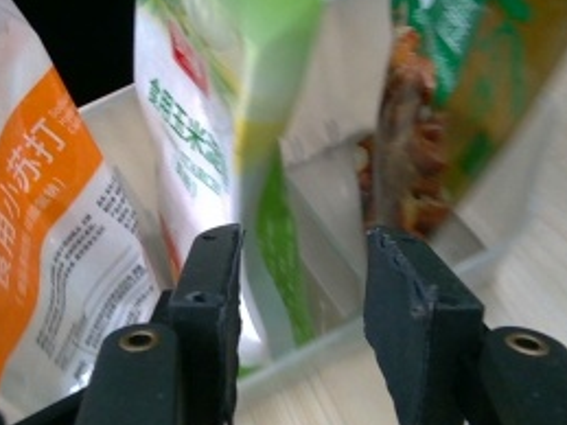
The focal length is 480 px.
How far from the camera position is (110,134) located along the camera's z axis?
246mm

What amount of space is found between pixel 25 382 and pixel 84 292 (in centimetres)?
4.4

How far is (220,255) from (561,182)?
241mm

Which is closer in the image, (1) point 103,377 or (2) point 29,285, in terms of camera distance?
(1) point 103,377

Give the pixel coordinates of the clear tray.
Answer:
(504, 204)

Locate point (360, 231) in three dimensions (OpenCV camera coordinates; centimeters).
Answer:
(4.3, 1.1, 27.0)

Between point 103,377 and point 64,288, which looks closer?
point 103,377

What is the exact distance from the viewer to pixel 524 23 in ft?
0.451

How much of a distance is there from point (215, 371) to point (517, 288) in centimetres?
20.6

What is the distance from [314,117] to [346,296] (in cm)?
11.2

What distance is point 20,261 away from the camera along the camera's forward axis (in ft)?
0.498

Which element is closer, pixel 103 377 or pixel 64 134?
pixel 103 377

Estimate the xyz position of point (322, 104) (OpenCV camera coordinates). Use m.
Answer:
(0.023, -0.065, 0.290)

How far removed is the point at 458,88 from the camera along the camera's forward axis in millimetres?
165

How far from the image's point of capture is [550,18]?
12.8cm

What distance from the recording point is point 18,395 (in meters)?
0.146

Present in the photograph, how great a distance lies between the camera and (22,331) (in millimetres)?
146

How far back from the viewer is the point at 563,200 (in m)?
0.259

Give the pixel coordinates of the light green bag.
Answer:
[204,108]
